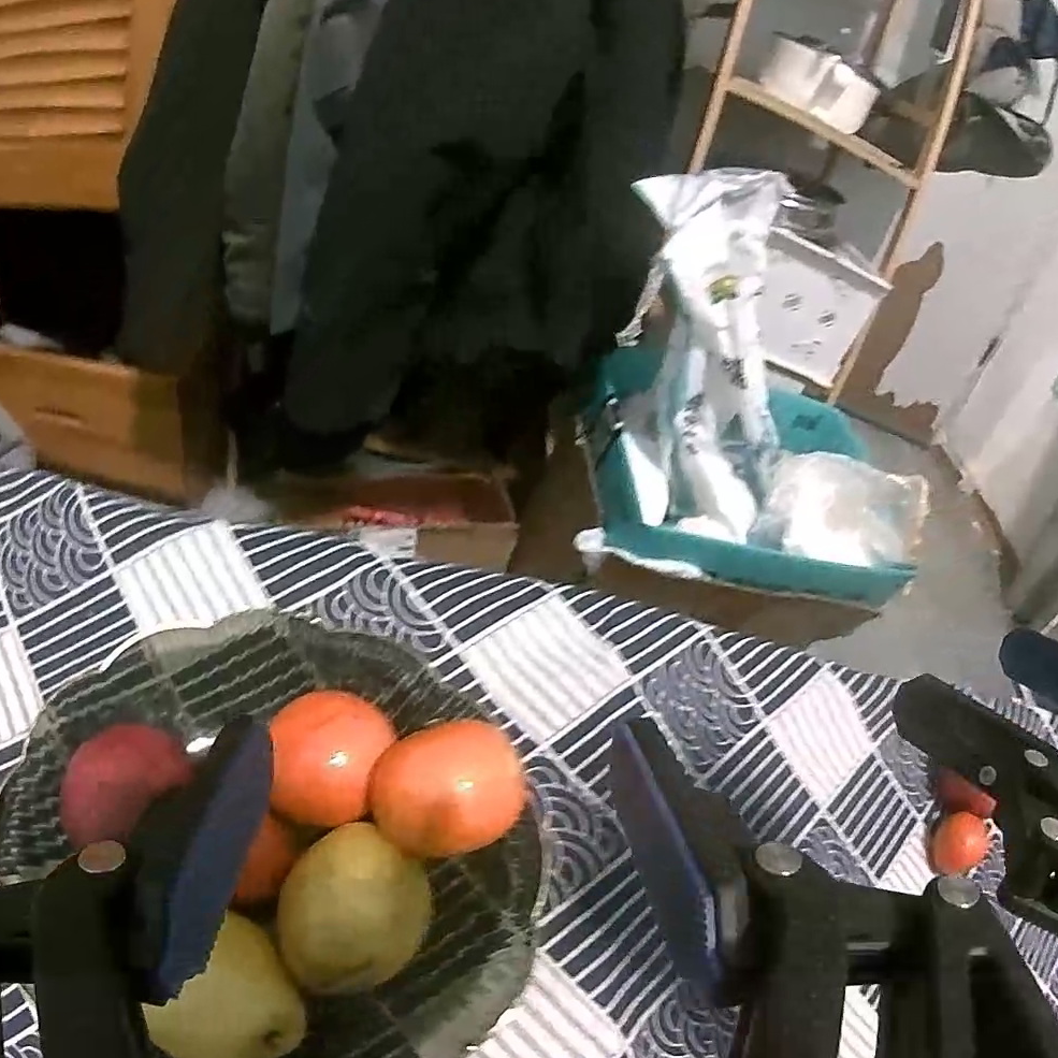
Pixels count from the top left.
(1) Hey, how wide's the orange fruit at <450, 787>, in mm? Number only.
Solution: 63
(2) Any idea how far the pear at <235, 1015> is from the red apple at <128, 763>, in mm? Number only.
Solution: 112
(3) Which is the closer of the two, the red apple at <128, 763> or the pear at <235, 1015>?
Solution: pear
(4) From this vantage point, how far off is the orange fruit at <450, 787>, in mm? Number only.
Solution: 245
